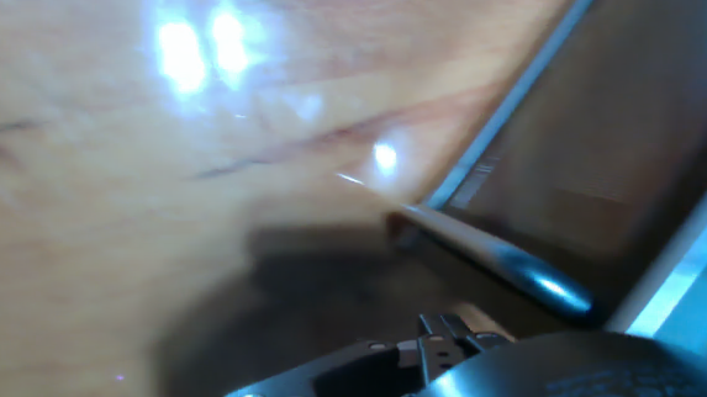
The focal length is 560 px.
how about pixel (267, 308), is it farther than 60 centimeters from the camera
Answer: No
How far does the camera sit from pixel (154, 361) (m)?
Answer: 0.415 meters
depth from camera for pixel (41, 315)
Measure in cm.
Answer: 39.4 centimeters
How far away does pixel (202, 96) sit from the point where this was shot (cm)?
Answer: 39.9 centimeters
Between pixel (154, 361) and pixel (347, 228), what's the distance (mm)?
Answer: 175 millimeters
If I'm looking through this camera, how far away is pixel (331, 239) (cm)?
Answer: 43.2 centimeters
